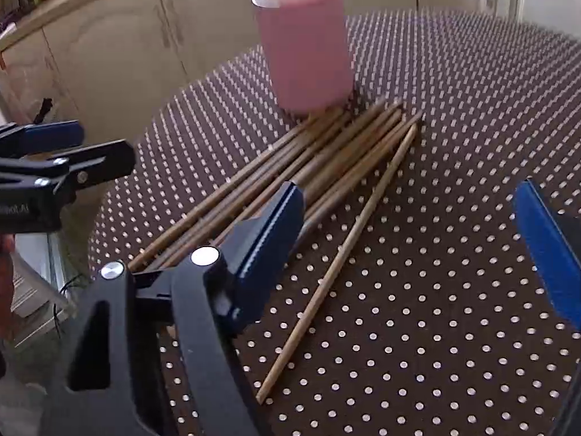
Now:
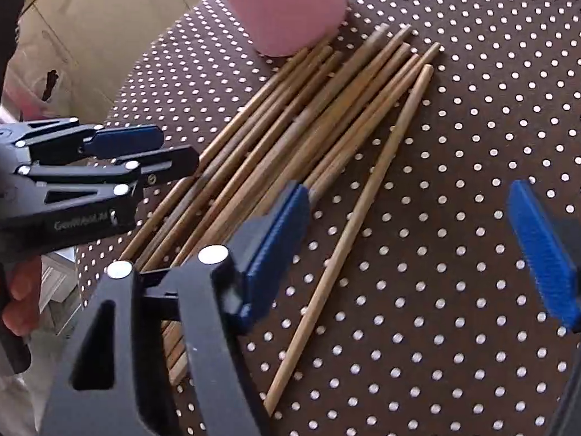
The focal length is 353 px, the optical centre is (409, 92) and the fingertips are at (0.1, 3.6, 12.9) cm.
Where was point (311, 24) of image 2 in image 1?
[328, 92]
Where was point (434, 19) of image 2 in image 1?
[420, 97]
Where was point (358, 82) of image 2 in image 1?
[365, 133]
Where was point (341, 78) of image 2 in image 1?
[352, 130]
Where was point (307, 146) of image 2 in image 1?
[326, 172]
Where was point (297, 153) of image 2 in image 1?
[319, 176]
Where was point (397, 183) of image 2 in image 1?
[391, 202]
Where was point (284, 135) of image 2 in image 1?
[307, 165]
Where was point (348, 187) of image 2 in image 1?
[355, 203]
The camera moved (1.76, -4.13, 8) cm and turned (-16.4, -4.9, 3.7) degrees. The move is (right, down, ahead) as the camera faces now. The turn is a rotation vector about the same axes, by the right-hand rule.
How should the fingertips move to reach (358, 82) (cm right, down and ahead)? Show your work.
Match in image 1: (365, 133)
Lens distortion: small
Without the rotation = (365, 133) rotated by (16.4, 4.9, -3.7) degrees = (395, 33)
Parallax in y = 33 - 82 = -49 px
Pixels from centre = 33 - 92 = -59 px
Depth = (focal length × move down - pixels from centre × move ahead) / parallax = (353 × (-4.13) - (-59) × 8) / (-49) = (-1457.89 - (-472)) / (-49) = -985.89 / (-49) = 20.1 cm
Right of the camera = (x - centre x) × depth / focal length = (358 - 409) × 20.1 / 353 = -2.9 cm
Down from the camera = (y - centre y) × depth / focal length = (82 - 92) × 20.1 / 353 = -0.6 cm
From the fingertips = (right, down, depth) - fingertips = (-2.9, -0.6, 20.1) - (0.1, 3.6, 12.9) = (-3.0, -4.2, 7.2) cm
Between the fingers? no
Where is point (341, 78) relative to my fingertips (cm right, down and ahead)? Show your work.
Match in image 1: (352, 130)
Lens distortion: small
Without the rotation = (352, 130) rotated by (16.4, 4.9, -3.7) degrees = (382, 31)
Parallax in y = 31 - 78 = -47 px
Pixels from centre = 31 - 92 = -61 px
Depth = (focal length × move down - pixels from centre × move ahead) / parallax = (353 × (-4.13) - (-61) × 8) / (-47) = (-1457.89 - (-488)) / (-47) = -969.89 / (-47) = 20.6 cm
Right of the camera = (x - centre x) × depth / focal length = (341 - 409) × 20.6 / 353 = -4.0 cm
Down from the camera = (y - centre y) × depth / focal length = (78 - 92) × 20.6 / 353 = -0.8 cm
From the fingertips = (right, down, depth) - fingertips = (-4.0, -0.8, 20.6) - (0.1, 3.6, 12.9) = (-4.1, -4.4, 7.7) cm
Between the fingers? no
